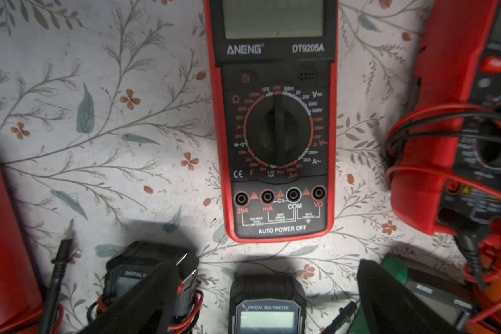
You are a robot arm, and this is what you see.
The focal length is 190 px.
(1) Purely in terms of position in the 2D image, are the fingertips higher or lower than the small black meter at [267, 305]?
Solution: higher
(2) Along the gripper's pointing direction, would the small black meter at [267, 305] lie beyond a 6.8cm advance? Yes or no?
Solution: no
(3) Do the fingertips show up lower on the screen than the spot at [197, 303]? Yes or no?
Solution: no
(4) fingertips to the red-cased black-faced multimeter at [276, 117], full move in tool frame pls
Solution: 0.8cm right, 5.4cm up, 6.5cm forward
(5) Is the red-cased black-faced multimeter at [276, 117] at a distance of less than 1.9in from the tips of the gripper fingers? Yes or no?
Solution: no
